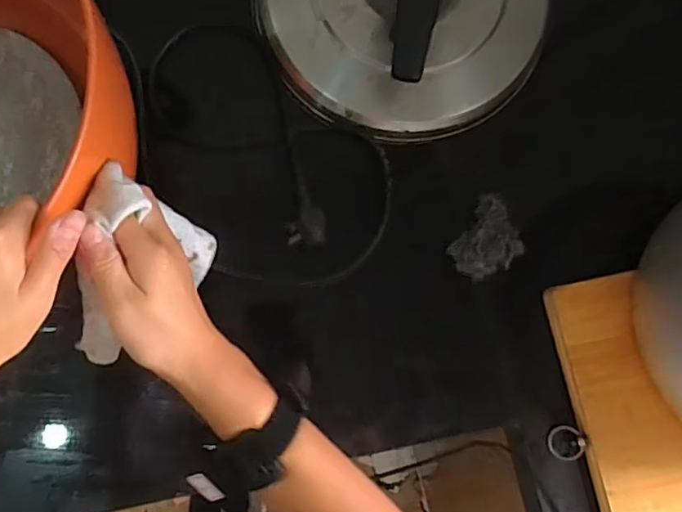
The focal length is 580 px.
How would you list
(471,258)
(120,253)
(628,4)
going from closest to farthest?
(120,253)
(471,258)
(628,4)

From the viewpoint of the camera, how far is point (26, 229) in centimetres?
29.2

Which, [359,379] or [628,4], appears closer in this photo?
[359,379]

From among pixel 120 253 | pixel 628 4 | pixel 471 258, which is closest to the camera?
pixel 120 253

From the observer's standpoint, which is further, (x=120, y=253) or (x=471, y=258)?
(x=471, y=258)

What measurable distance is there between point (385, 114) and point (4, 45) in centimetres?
34.8

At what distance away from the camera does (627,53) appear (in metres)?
0.85

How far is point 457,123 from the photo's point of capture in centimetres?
57.1

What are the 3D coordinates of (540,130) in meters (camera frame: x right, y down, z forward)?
(0.289, -0.189, 0.931)

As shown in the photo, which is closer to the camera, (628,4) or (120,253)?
(120,253)

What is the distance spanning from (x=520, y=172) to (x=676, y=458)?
485 mm

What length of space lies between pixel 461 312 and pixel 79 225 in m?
0.40

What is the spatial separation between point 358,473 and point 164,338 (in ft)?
0.48

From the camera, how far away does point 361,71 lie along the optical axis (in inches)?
21.90

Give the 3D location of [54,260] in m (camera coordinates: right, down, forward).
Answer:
(-0.155, 0.002, 0.290)

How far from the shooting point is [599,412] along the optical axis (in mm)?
567

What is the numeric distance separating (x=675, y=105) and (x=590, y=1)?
17.6 cm

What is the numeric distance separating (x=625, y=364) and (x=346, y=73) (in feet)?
1.21

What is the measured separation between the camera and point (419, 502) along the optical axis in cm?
132.3

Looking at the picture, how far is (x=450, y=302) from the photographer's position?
58.8cm

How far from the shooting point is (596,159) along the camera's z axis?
907 millimetres

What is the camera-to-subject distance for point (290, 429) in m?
0.35

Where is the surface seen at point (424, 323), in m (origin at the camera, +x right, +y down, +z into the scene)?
(0.075, 0.065, 0.581)
